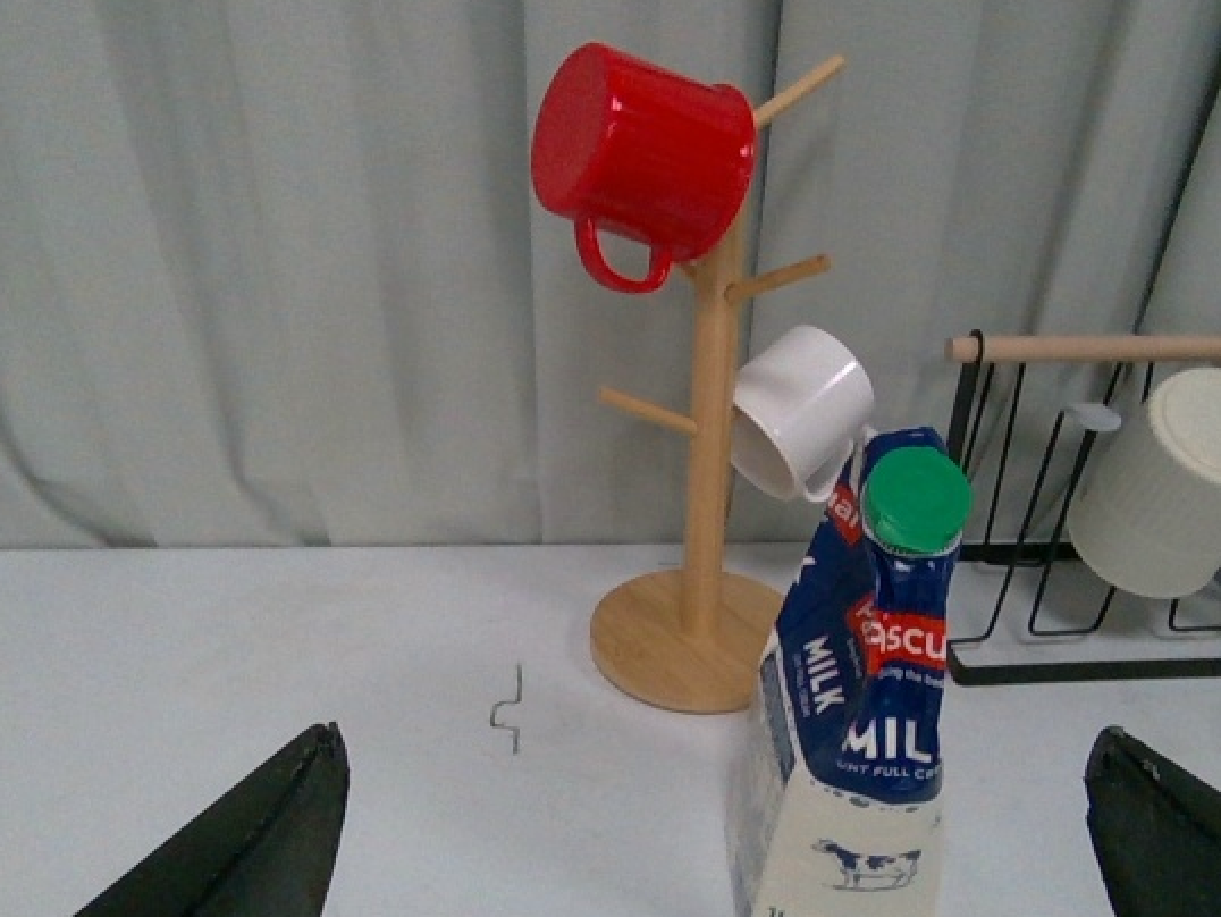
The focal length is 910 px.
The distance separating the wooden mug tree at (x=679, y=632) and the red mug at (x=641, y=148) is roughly 269 mm.
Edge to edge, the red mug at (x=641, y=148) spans 88 mm.
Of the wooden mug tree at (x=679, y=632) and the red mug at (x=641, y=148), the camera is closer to the red mug.
